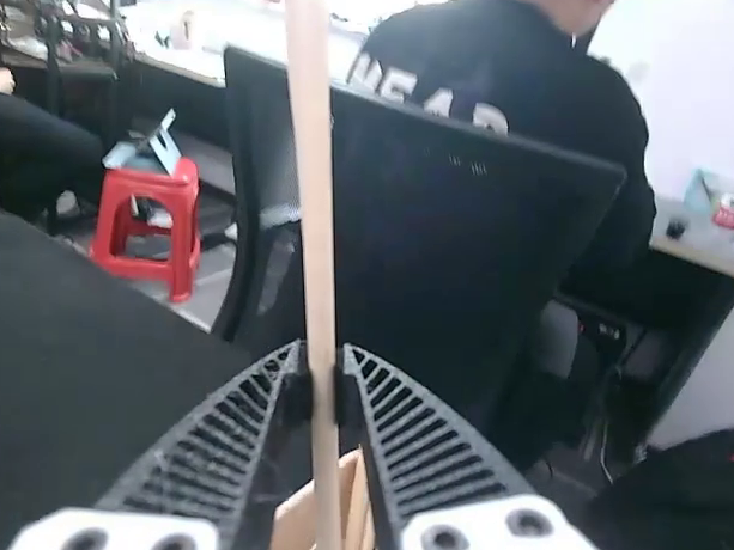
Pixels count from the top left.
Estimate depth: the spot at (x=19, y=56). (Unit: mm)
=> Roughly 1584 mm.
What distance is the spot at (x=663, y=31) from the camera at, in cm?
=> Roughly 150.4 cm.
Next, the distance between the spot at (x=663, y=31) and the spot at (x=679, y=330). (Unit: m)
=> Roughly 0.834 m.
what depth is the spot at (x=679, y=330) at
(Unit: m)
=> Roughly 1.556 m.
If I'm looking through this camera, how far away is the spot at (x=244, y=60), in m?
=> Roughly 0.603 m.
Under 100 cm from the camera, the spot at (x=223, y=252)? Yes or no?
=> No.
